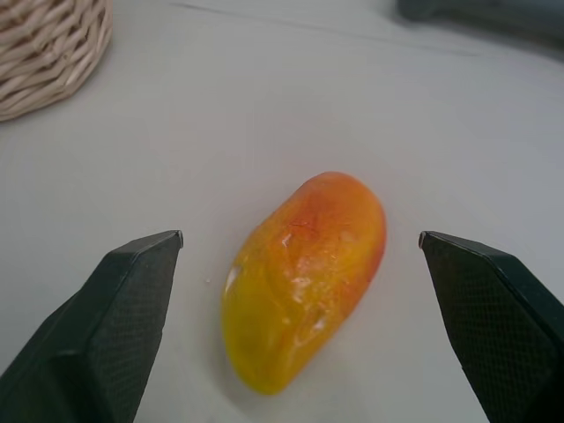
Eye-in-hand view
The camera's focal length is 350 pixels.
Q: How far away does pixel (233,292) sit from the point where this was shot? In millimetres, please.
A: Approx. 149 mm.
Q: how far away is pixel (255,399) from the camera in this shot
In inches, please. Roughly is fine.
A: Approx. 6 in.
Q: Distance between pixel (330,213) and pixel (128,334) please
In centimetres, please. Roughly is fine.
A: Approx. 11 cm.
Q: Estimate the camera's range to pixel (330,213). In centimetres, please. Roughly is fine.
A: Approx. 16 cm.
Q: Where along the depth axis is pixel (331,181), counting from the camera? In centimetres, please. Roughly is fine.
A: Approx. 18 cm.
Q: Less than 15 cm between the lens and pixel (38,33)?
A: No.
